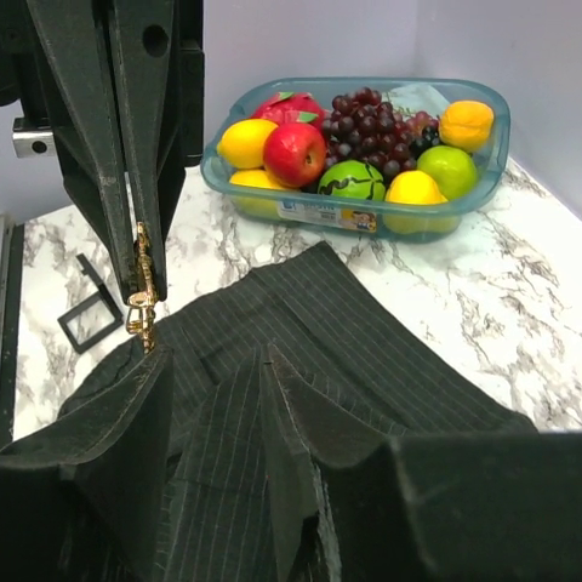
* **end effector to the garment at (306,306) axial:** 0.266 m
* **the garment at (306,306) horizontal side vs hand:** right
